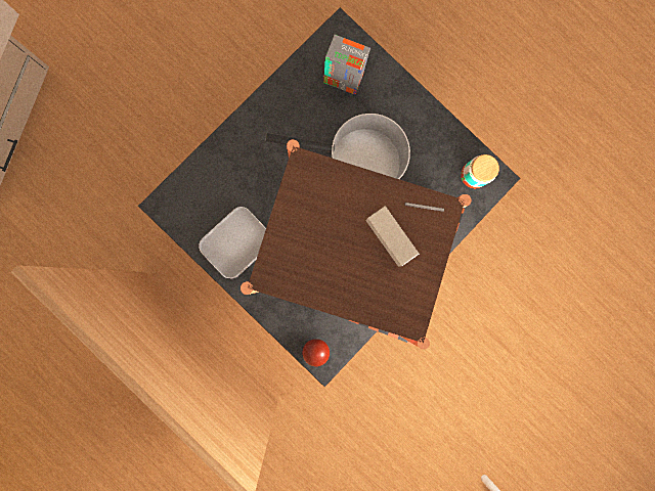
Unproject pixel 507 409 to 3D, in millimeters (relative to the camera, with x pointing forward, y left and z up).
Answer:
(1937, -711, -650)

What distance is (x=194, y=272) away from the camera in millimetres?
1927

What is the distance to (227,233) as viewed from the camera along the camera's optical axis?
52.11 inches

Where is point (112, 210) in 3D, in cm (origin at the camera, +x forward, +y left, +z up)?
(193.1, 85.0, 13.9)

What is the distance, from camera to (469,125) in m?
2.012

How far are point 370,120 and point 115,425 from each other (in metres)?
1.497

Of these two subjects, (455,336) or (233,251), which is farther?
(455,336)

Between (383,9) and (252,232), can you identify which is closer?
(252,232)

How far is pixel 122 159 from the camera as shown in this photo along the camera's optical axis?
1.947 metres

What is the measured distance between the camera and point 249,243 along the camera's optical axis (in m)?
1.324

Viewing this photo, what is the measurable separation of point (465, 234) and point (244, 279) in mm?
618

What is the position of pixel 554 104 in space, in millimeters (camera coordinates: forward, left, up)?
(2033, -942, 585)

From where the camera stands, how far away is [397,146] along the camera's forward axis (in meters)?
1.341

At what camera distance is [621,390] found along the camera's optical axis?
1.960 m

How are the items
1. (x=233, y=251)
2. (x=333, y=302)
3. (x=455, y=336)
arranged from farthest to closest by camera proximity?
1. (x=455, y=336)
2. (x=233, y=251)
3. (x=333, y=302)

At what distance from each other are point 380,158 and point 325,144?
19.1cm

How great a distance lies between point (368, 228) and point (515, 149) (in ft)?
4.718

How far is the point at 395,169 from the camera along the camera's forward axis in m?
1.353

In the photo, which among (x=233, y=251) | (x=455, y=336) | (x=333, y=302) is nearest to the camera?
(x=333, y=302)

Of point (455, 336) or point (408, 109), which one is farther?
point (455, 336)

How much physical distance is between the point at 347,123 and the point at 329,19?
351 millimetres

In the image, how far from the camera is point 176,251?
6.331 feet

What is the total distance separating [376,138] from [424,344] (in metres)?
0.720
